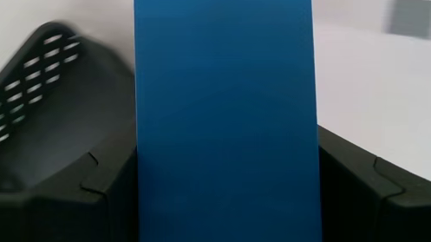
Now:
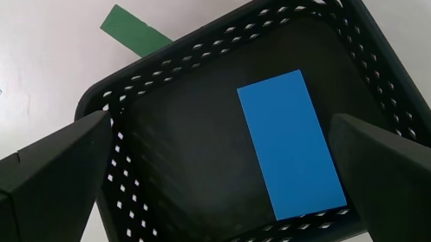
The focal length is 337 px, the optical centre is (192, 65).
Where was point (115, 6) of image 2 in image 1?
out of view
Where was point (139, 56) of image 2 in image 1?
out of view
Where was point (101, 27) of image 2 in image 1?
out of view
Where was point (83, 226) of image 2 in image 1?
on the gripper
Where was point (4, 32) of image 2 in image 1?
out of view
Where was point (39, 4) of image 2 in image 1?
out of view
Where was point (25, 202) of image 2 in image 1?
on the gripper
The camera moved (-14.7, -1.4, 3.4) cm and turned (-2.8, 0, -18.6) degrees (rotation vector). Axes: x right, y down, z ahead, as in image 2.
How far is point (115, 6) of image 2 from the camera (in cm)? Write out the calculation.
Same point in image 1: out of view, so can't triangulate
Depth by eye ≈ 28.4 cm
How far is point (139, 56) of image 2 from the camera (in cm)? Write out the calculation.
Same point in image 1: out of view, so can't triangulate
Depth by eye ≈ 27.2 cm
